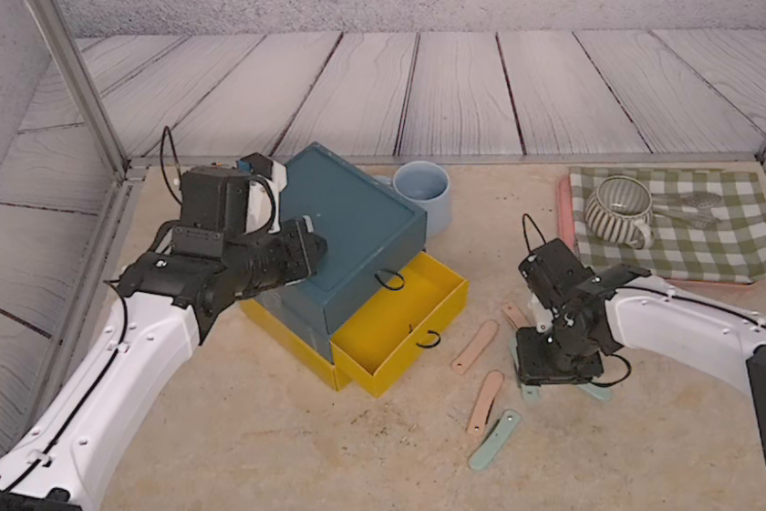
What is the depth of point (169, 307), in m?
0.551
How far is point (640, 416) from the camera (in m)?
0.923
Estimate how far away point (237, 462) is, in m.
0.888
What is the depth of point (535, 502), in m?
0.854
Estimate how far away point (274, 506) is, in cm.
85.2
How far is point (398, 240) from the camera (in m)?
0.839
